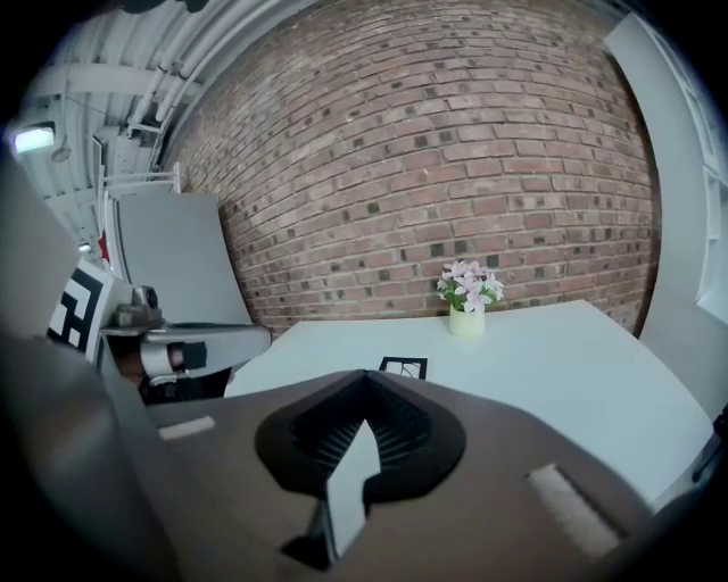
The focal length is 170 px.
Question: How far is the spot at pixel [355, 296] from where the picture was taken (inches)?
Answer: 26.2in

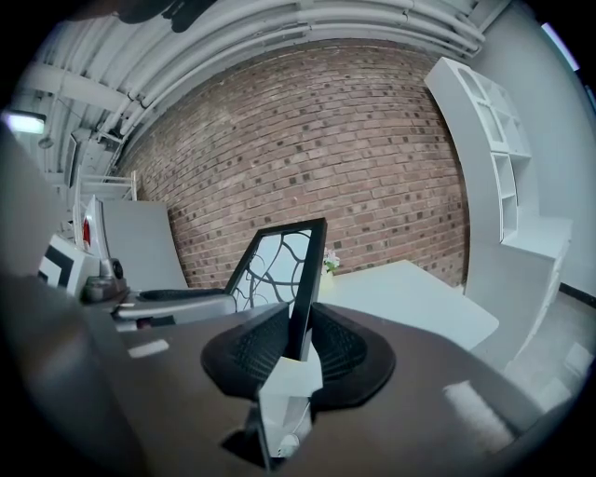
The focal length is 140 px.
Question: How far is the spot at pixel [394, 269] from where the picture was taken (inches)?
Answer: 25.1in

